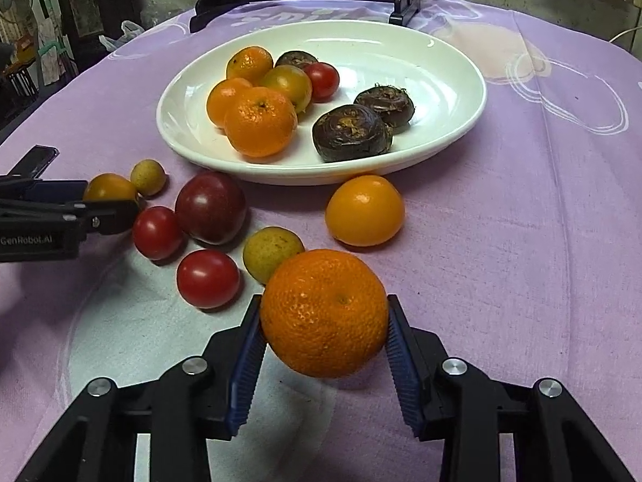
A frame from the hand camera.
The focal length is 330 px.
### Suppose a sheet of paper hides the photo's left half. Would most of the small red tomato at x=209, y=276 be hidden?
yes

### Which of the small red tomato at x=209, y=276 or the orange fruit at x=322, y=310 could the wrist camera touch with a longer straight move?
the small red tomato

### After rotating the image 180 degrees, does the orange fruit at x=322, y=310 appear to the left of the small red tomato at x=209, y=276?
yes

### Leaving out the nearer of the small red tomato at x=209, y=276 and the orange fruit at x=322, y=310 to the camera, is the small red tomato at x=209, y=276 the one left?
yes

